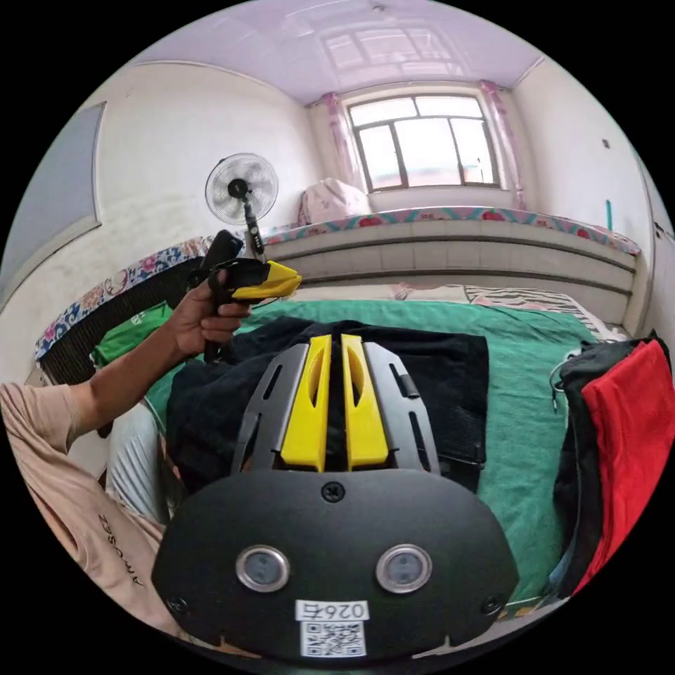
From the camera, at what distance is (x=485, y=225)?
1118mm

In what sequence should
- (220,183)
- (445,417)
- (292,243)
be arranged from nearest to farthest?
(445,417) < (220,183) < (292,243)

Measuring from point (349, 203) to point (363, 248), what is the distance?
5.352 ft

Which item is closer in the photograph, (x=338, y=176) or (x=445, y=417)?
(x=445, y=417)

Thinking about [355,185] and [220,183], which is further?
[355,185]

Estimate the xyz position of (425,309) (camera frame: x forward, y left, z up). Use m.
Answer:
(0.749, -0.338, 0.137)

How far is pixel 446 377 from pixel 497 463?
0.743 ft

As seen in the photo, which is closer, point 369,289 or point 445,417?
point 445,417

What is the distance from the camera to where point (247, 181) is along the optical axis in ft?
3.598

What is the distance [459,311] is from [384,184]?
13.047 ft

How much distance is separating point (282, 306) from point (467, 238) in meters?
1.471

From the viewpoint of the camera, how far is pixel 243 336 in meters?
0.831

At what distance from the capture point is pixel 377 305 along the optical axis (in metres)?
0.862

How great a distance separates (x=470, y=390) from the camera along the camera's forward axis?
1.255 feet

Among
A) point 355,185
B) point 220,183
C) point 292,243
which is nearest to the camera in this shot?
point 220,183

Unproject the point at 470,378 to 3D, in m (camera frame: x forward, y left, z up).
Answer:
(0.408, -0.304, -0.084)

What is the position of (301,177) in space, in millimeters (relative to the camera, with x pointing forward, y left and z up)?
(2648, 669, 2804)

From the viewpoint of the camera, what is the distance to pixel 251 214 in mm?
1335

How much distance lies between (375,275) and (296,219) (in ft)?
6.293

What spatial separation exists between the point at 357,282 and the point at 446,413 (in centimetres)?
161.3

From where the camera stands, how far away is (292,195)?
2.528 m

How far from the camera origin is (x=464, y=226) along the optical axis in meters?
1.199

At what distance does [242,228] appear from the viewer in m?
1.767
